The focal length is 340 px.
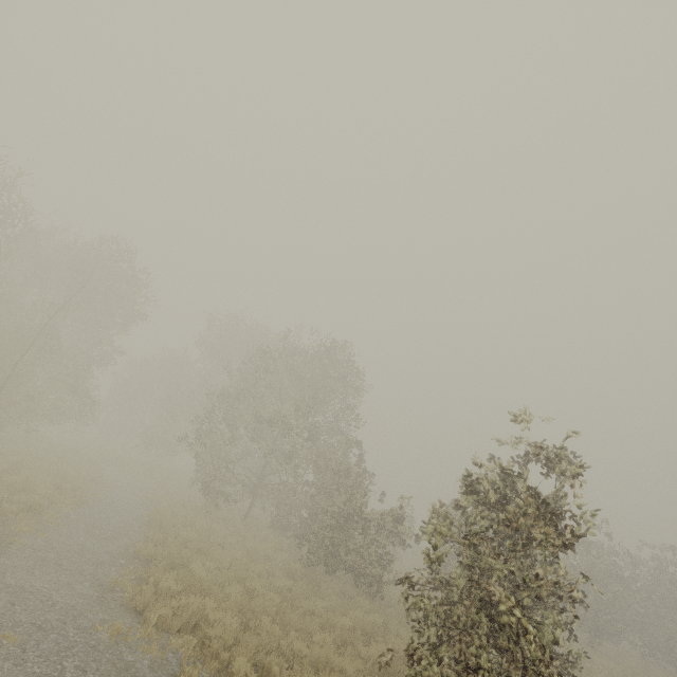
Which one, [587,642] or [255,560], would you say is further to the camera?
[587,642]

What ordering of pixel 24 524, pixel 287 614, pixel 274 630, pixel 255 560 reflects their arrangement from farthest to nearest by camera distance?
pixel 255 560
pixel 24 524
pixel 287 614
pixel 274 630

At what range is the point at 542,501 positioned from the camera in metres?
4.96

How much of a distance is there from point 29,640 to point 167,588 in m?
3.32

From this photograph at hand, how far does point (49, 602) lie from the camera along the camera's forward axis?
6.59 metres

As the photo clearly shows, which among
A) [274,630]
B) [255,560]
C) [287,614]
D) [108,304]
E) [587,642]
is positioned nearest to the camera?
[274,630]

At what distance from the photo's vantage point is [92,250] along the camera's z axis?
22156mm

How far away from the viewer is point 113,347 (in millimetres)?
27781

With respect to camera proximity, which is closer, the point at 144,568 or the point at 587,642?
the point at 144,568

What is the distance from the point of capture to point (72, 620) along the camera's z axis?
248 inches

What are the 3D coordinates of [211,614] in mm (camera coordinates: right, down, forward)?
(-2730, 5902, 7250)

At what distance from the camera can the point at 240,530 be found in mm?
17609

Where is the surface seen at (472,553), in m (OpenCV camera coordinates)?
(2.21, 3.55, 5.59)

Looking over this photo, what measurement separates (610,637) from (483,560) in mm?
25008

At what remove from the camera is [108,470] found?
23.5 meters

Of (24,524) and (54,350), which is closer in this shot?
(24,524)

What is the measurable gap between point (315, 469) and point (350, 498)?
3682 mm

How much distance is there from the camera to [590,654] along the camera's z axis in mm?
17750

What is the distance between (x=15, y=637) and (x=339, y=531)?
38.6 ft

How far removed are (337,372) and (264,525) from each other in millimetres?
9853

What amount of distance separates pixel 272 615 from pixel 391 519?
21.0ft

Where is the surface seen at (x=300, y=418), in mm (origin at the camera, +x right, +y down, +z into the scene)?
(-2487, 5290, 22422)

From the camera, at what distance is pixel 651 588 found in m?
20.8
